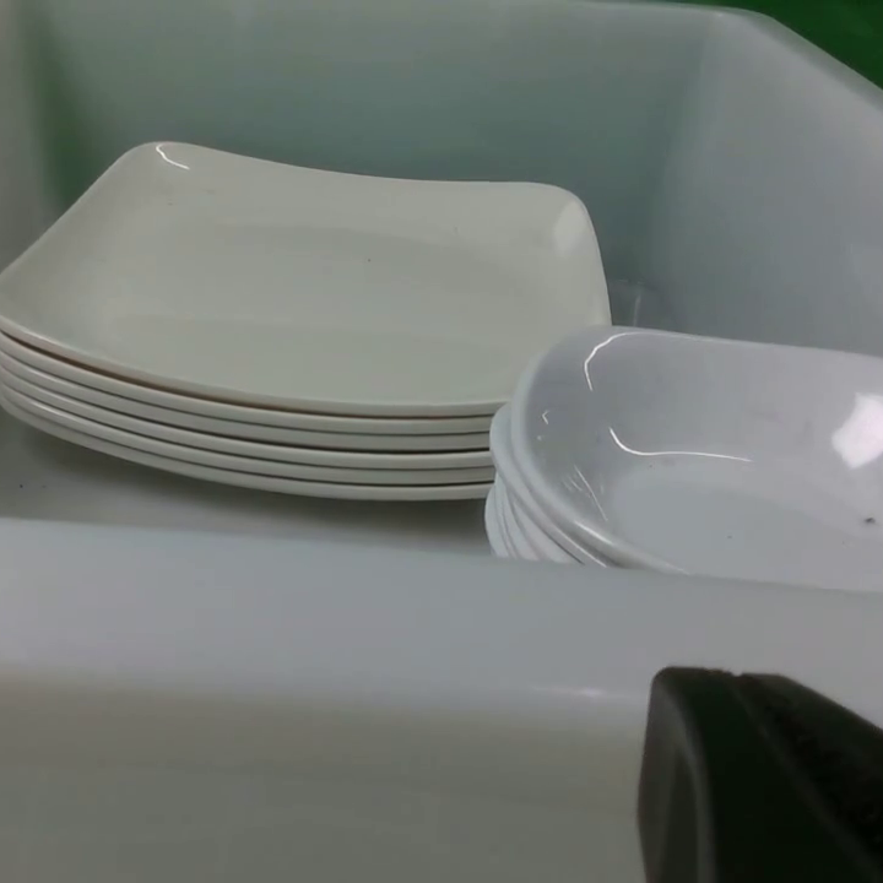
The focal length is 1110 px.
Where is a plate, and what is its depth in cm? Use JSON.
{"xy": [239, 280], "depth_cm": 49.1}
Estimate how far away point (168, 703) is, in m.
0.139
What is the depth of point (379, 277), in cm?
50.1
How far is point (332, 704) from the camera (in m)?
0.137
